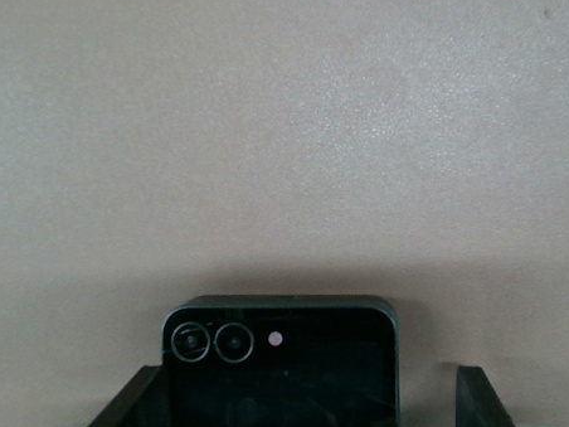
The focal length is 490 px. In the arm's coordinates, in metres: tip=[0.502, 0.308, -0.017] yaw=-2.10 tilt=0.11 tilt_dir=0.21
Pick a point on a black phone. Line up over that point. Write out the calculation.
Black phone: at (285, 382)
Going straight down, the gripper lands at: (313, 377)
Offset right in the image ≈ -0.005 m
Offset up in the image ≈ 0.008 m
Image right, in the arm's axes = (cos(yaw), sin(yaw)) = (cos(-2.10), sin(-2.10)) = (-0.505, -0.863)
Image up, in the arm's axes = (-sin(yaw), cos(yaw)) = (0.863, -0.505)
Move = offset right × image right + offset up × image up = -0.005 × (-0.505, -0.863) + 0.008 × (0.863, -0.505) = (0.009, 0.000) m
Goal = tip + move = (0.502, 0.308) + (0.009, 0.000) = (0.511, 0.308) m
Length of the move = √(0.009² + 0.000²) = 0.009 m
Lined up before the move (within 0.02 m)? 0.009 < 0.02, so yes
